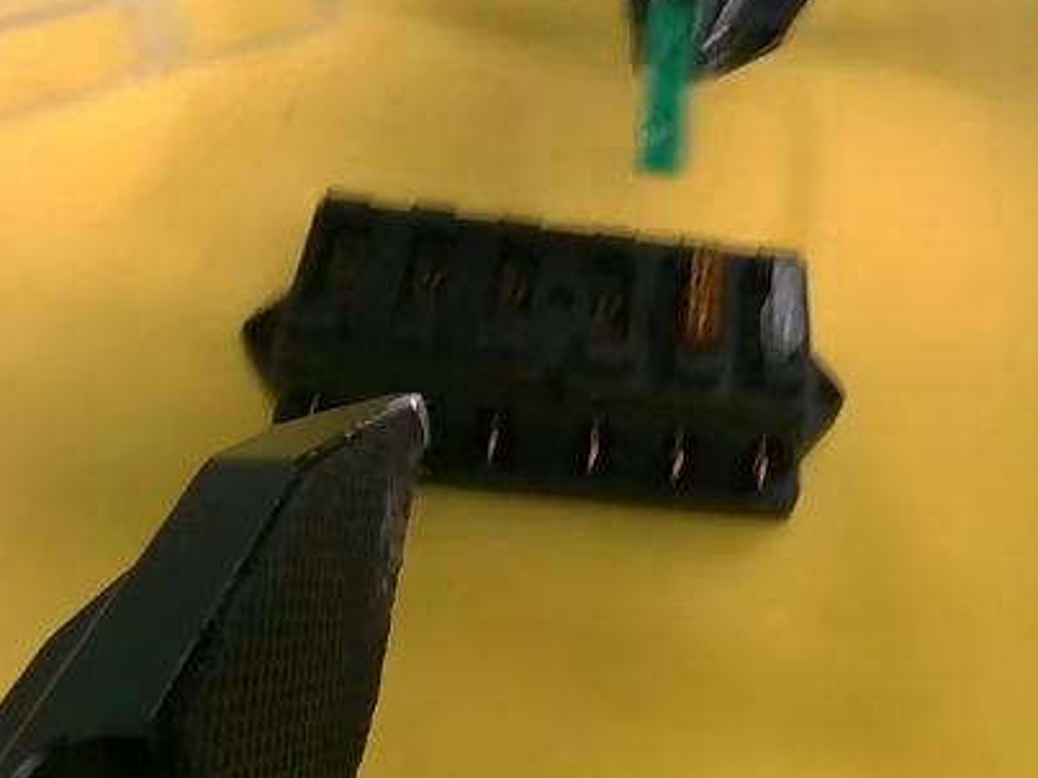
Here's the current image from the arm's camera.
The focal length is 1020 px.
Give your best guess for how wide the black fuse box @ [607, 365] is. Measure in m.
0.045 m
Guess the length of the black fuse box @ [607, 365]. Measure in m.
0.109 m
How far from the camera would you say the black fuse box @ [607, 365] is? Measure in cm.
16.3 cm
